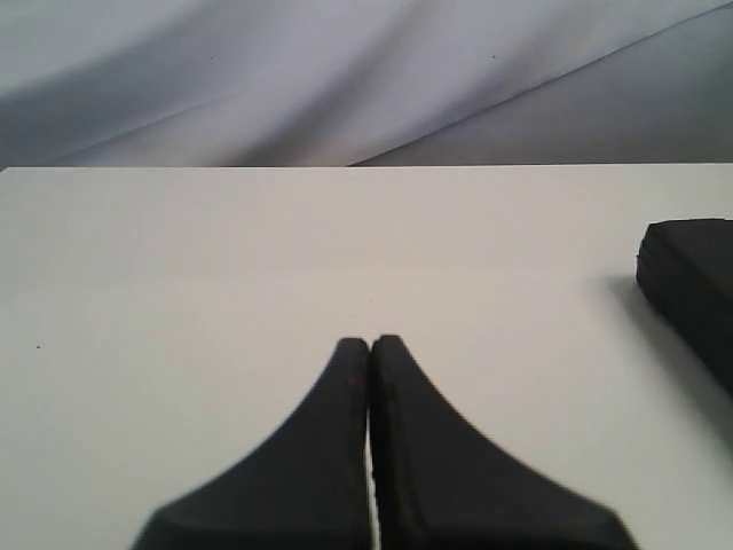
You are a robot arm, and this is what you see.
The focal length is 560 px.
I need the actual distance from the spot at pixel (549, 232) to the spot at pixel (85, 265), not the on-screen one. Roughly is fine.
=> roughly 17 inches
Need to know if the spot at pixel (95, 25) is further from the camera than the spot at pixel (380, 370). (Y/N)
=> Y
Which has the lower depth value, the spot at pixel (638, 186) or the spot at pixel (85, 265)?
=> the spot at pixel (85, 265)
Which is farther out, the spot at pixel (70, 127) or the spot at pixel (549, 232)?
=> the spot at pixel (70, 127)
